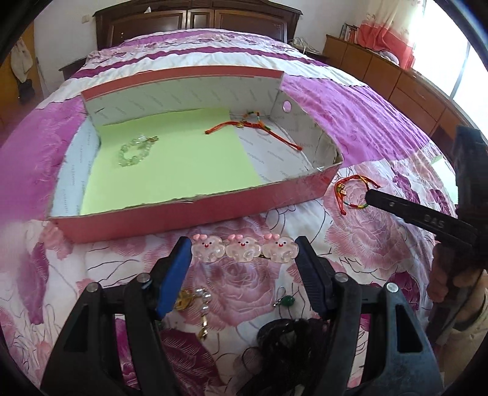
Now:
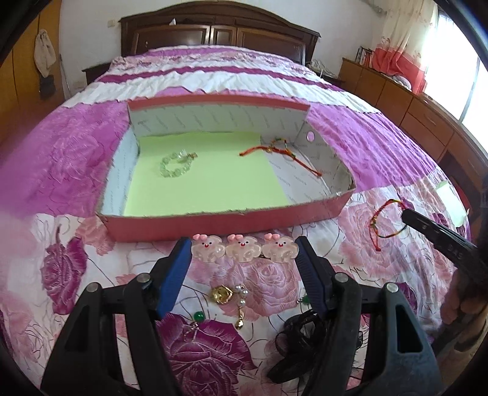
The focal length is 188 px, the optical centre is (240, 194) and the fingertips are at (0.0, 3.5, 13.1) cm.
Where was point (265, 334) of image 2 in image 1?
[233, 346]
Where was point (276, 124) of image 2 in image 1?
[246, 96]
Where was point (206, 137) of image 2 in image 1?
[168, 118]
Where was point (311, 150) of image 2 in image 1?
[288, 121]
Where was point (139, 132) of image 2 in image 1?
[98, 122]
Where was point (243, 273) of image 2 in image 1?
[206, 272]
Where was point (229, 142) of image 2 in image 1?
[194, 121]
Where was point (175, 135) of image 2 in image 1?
[135, 120]
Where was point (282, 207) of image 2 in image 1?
[252, 189]
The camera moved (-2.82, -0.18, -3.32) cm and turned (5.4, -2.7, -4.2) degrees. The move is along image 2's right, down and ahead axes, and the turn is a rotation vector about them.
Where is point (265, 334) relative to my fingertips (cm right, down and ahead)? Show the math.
Same point in image 1: (233, 346)
Lens distortion: too large to triangulate
Depth ≈ 12.1 cm
Right of the camera ≈ 2.0 cm
Down from the camera ≈ 11.4 cm
From the fingertips = (right, down, depth) − fingertips = (2.0, 11.4, 12.1) − (0.0, 3.5, 13.1) = (2.0, 7.9, -1.0) cm
Between the fingers? no
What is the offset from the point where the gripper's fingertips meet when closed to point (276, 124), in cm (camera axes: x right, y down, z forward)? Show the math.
Same point in image 1: (246, 96)
Lens distortion: too large to triangulate
Depth ≈ 27.9 cm
Right of the camera ≈ 5.7 cm
Down from the camera ≈ -11.1 cm
From the fingertips = (right, down, depth) − fingertips = (5.7, -11.1, 27.9) − (0.0, 3.5, 13.1) = (5.7, -14.6, 14.8) cm
Between the fingers? no
